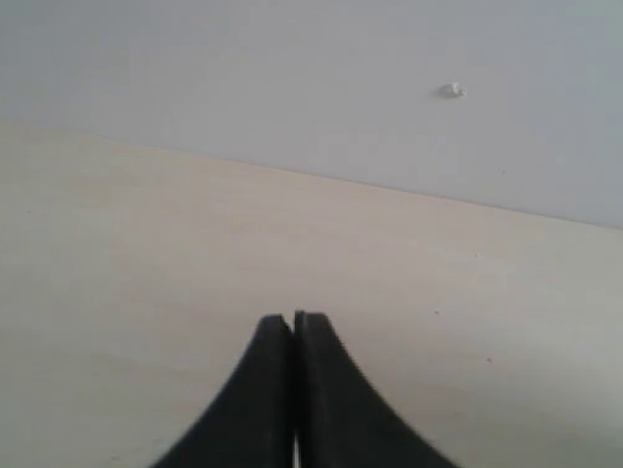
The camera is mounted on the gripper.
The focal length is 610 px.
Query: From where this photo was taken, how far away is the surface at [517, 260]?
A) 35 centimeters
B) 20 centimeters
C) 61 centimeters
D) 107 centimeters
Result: C)
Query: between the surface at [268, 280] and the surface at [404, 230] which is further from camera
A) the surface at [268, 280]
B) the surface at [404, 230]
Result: B)
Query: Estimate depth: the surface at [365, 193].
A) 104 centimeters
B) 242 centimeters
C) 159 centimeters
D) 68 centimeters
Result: D)
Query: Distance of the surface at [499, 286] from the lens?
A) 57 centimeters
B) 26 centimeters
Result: A)
